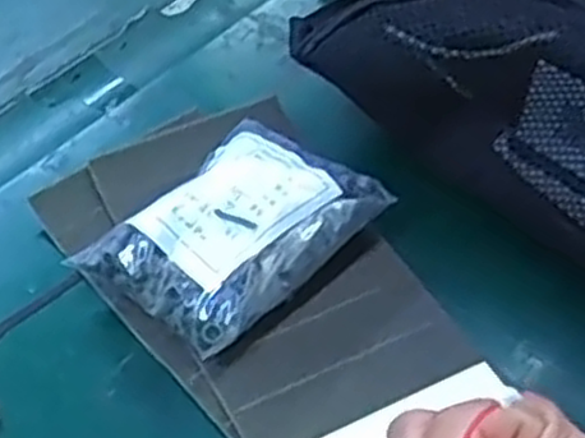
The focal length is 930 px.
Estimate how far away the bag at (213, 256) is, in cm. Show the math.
Opposite edges: (71, 264), (393, 197)
True span: about 17.1 cm
Span in pixels = sqrt((393 - 71)^2 + (264 - 197)^2) = 329 px
Depth = focal length * true span / span in pixels = 930 * 17.1 / 329 = 48.3 cm
